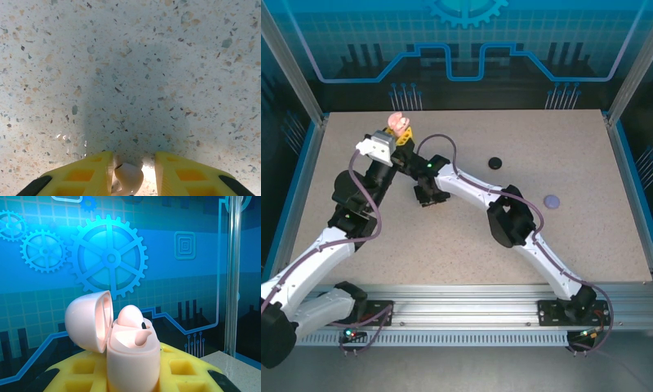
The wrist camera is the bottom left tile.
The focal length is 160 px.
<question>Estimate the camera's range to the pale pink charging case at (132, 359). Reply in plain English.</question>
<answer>The depth of the pale pink charging case at (132, 359) is 5.6 cm.</answer>
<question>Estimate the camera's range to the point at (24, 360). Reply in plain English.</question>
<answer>The depth of the point at (24, 360) is 47.4 cm.</answer>
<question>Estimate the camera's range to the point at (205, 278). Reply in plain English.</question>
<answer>The depth of the point at (205, 278) is 73.5 cm.</answer>
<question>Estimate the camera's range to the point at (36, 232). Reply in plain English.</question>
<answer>The depth of the point at (36, 232) is 45.5 cm.</answer>
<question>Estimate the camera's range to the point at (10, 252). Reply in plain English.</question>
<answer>The depth of the point at (10, 252) is 43.5 cm.</answer>
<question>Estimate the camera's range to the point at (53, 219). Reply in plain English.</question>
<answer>The depth of the point at (53, 219) is 46.8 cm.</answer>
